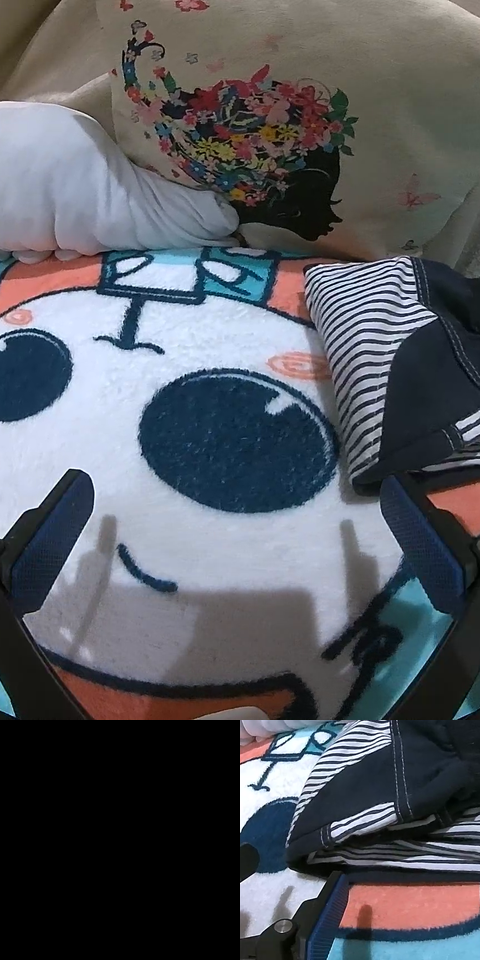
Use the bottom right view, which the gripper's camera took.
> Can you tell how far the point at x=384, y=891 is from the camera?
About 0.160 metres
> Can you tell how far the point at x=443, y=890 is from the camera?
About 0.146 metres
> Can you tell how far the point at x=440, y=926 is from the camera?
About 0.132 metres
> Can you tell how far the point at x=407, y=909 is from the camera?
About 0.146 metres
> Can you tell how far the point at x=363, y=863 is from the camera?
About 0.162 metres
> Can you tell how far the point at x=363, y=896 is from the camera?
About 0.162 metres
